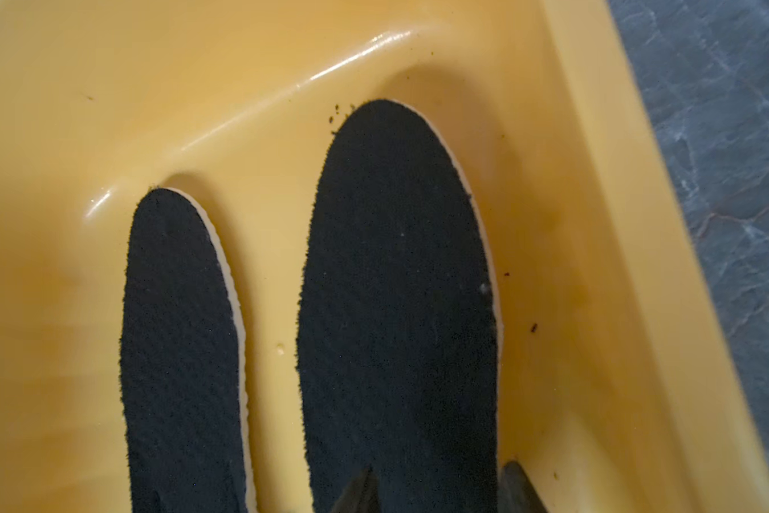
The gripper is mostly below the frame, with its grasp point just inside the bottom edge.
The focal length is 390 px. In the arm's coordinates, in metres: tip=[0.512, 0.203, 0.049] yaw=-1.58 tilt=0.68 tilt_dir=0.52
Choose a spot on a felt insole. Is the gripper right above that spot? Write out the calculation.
Felt insole: pixel (395, 305)
Going straight down, the gripper lands at: (446, 477)
Error right in the picture ≈ -0.015 m
Error up in the picture ≈ 0.044 m
Picture right, in the arm's axes = (cos(yaw), sin(yaw)) = (cos(-1.58), sin(-1.58)) = (-0.009, -1.000)
Picture up, in the arm's axes = (-sin(yaw), cos(yaw)) = (1.000, -0.009)
Move = error right × picture right + error up × picture up = -0.015 × (-0.009, -1.000) + 0.044 × (1.000, -0.009) = (0.044, 0.015) m
Target = tip + move = (0.512, 0.203) + (0.044, 0.015) = (0.556, 0.218) m
Distance to move = √(0.044² + 0.015²) = 0.046 m
Lined up (within 0.02 m)? 0.046 ≥ 0.02, so no
